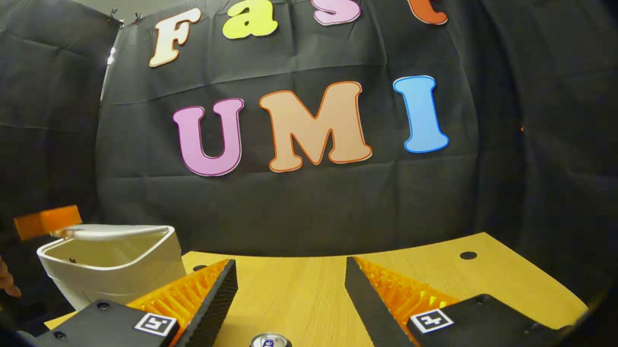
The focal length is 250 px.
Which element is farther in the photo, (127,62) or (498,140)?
(127,62)

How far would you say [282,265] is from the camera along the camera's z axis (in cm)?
89.3

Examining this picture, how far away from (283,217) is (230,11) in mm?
1210

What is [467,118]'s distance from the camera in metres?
0.918

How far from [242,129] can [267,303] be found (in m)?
0.747

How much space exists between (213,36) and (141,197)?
0.986 meters

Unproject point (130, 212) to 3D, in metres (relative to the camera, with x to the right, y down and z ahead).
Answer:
(-0.904, 0.229, 1.026)

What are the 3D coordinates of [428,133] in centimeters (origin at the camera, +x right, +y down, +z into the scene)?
(49.4, -18.6, 93.8)

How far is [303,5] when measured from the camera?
3.249 feet

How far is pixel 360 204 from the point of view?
37.87 inches

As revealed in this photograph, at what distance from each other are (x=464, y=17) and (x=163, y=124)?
1713 millimetres

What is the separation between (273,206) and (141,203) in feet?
2.225

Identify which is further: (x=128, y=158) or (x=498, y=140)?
(x=128, y=158)

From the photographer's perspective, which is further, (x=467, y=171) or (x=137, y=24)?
(x=137, y=24)

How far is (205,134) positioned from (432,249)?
1.081 m

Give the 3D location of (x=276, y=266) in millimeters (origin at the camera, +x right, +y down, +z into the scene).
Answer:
(-116, 400, 880)

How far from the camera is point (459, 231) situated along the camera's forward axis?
92.9 centimetres

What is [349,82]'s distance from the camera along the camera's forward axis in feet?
3.164

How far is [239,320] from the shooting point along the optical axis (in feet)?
1.700

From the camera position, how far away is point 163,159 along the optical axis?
1.010 m

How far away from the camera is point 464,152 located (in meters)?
0.920
